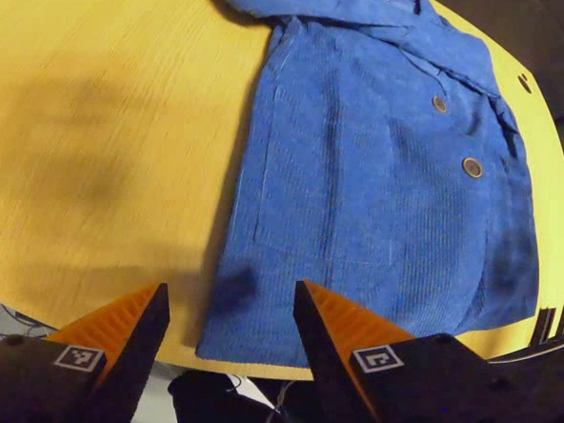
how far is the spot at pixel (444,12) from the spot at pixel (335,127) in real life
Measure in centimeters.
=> About 59.6 cm, straight-line.
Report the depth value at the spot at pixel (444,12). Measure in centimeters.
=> Roughly 47.8 cm from the viewpoint.
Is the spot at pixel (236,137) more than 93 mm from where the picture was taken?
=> yes
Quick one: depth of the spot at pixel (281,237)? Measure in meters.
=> It's roughly 0.193 m from the lens.
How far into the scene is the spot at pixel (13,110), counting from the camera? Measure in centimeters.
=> It's 16.1 cm away.
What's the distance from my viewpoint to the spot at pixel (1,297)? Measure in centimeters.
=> It's about 13.1 cm away.
